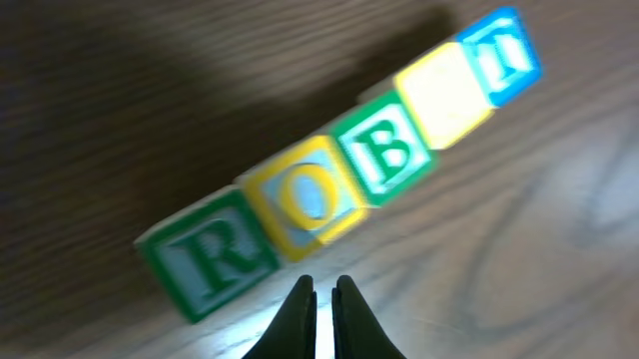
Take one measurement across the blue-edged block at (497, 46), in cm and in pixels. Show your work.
True size ≈ 3.1 cm
Edge pixels: (483, 18), (521, 91)
Size in pixels = √((521 − 483)² + (91 − 18)²) = 82 px
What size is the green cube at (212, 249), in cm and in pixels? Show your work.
True size ≈ 2.9 cm
Edge pixels: (161, 283), (257, 221)
Size in pixels = √((257 − 161)² + (283 − 221)²) = 114 px
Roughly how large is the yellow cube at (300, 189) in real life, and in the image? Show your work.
True size ≈ 3.1 cm
Edge pixels: (279, 153), (331, 241)
Size in pixels = √((331 − 279)² + (241 − 153)²) = 102 px
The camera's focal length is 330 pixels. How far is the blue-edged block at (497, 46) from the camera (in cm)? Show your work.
Depth = focal length × true size ÷ size in pixels = 330 × 3.1 ÷ 82 = 12.5 cm
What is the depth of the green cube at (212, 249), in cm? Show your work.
Depth = focal length × true size ÷ size in pixels = 330 × 2.9 ÷ 114 = 8.4 cm
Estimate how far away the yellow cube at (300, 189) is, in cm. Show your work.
Depth = focal length × true size ÷ size in pixels = 330 × 3.1 ÷ 102 = 10.0 cm
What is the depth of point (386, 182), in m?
0.106
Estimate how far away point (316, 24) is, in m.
0.129
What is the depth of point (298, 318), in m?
0.070
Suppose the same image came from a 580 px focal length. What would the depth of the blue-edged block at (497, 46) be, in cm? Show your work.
Depth = focal length × true size ÷ size in pixels = 580 × 3.1 ÷ 82 = 21.9 cm
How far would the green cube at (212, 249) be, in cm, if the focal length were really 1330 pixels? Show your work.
Depth = focal length × true size ÷ size in pixels = 1330 × 2.9 ÷ 114 = 33.8 cm
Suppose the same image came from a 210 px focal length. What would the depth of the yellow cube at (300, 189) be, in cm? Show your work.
Depth = focal length × true size ÷ size in pixels = 210 × 3.1 ÷ 102 = 6.4 cm
